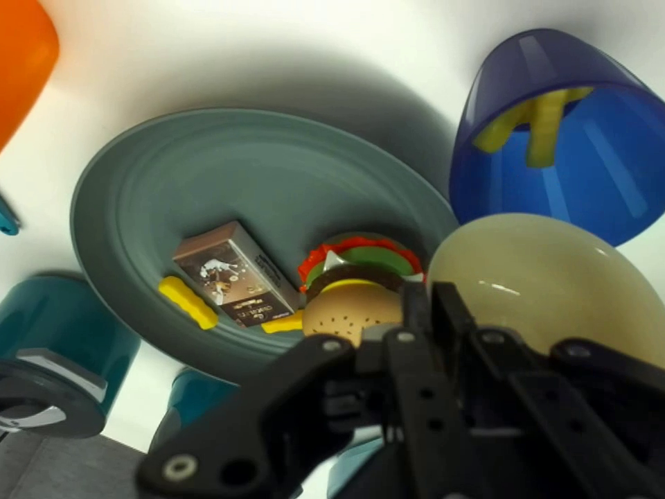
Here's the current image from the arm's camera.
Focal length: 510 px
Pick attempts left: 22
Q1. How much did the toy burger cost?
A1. I can't tell the toy burger's price from a photo.

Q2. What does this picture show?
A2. A black gripper is over a white surface with a plate holding a toy burger, a small box and yellow pieces, surrounded by a cream-coloured bowl, a blue cup and some teal containers.

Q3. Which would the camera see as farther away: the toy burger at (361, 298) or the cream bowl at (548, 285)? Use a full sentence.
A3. Given the toy burger at (361, 298) and the cream bowl at (548, 285), the farther one from the lens is the toy burger.

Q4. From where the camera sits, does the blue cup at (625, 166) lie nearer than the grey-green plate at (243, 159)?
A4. Yes

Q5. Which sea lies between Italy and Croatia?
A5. The Adriatic Sea

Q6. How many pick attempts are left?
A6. There are 22 pick attempts left.

